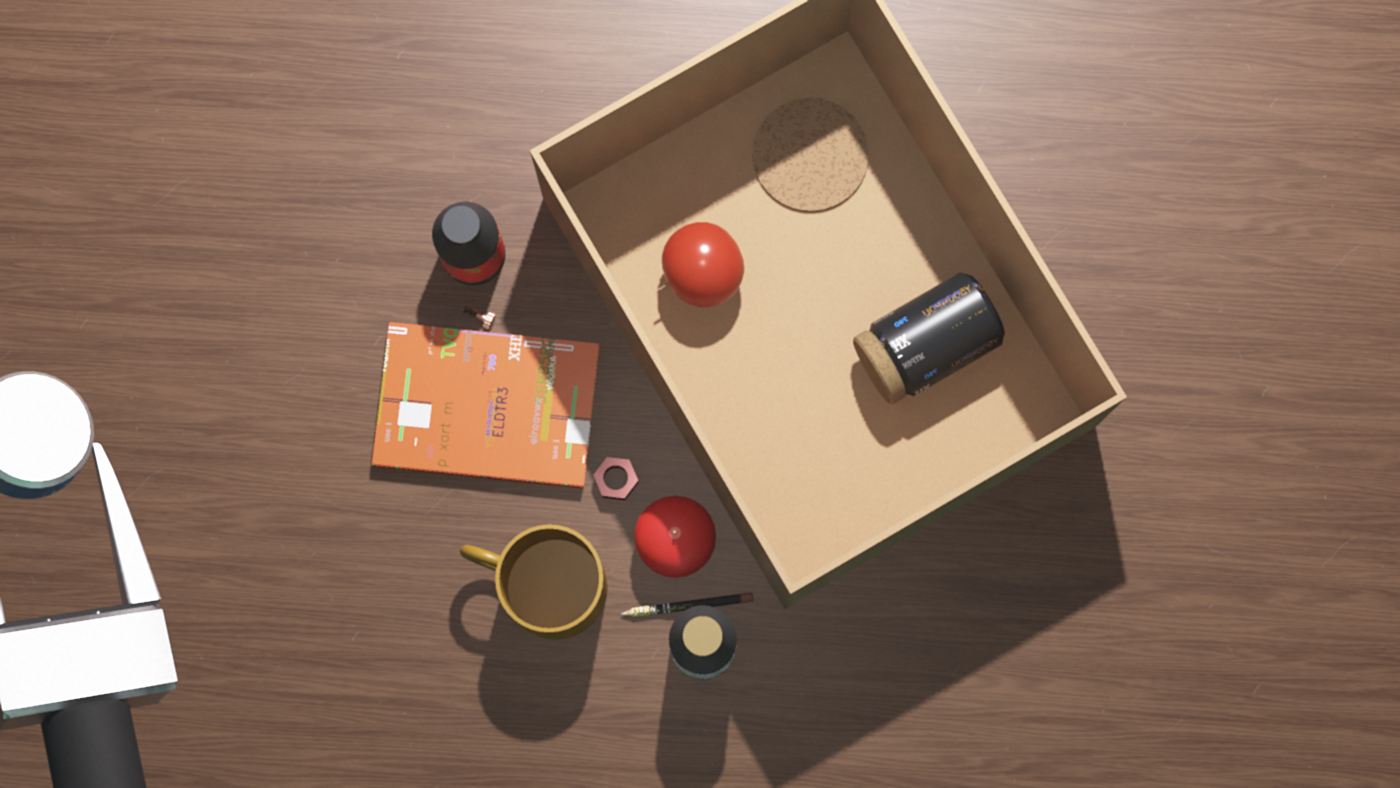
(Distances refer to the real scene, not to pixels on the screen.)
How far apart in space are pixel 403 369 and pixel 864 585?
0.420 metres

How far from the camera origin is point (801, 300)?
2.276m

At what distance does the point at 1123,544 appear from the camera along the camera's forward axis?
2.248 metres

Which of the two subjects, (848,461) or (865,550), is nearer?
(865,550)

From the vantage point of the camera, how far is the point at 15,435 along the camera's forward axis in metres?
1.876

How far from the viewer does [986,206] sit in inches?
85.45

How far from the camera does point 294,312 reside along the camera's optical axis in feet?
7.476

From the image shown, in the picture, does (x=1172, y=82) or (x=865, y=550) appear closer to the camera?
(x=865, y=550)

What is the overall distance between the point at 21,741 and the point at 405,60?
2.129ft

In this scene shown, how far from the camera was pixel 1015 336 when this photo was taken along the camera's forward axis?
227.1 cm

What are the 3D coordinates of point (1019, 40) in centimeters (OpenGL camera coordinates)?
(27.1, 30.0, -231.1)

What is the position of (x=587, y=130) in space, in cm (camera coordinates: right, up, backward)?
(-8.8, 20.7, -214.2)

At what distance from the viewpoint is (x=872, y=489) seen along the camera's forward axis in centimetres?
225.2

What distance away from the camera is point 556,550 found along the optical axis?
2.244 metres

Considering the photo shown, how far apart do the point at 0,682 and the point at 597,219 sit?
2.287ft

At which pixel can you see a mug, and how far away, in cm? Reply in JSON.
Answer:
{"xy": [547, 580], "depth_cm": 224.1}

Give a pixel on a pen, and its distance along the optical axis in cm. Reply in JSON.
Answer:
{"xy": [689, 604], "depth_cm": 223.4}

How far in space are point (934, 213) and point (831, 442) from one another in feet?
0.698
